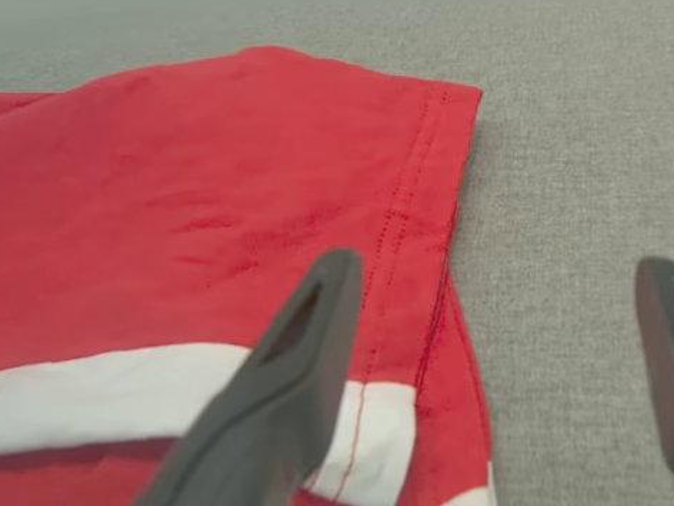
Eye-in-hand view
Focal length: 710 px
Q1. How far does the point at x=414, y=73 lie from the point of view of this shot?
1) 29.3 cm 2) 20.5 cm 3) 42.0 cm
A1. 1)

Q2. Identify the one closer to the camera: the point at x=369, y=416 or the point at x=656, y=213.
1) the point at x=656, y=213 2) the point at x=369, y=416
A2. 2)

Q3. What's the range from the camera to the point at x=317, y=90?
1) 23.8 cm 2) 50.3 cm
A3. 1)

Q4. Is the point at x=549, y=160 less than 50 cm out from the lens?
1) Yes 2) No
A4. 1)

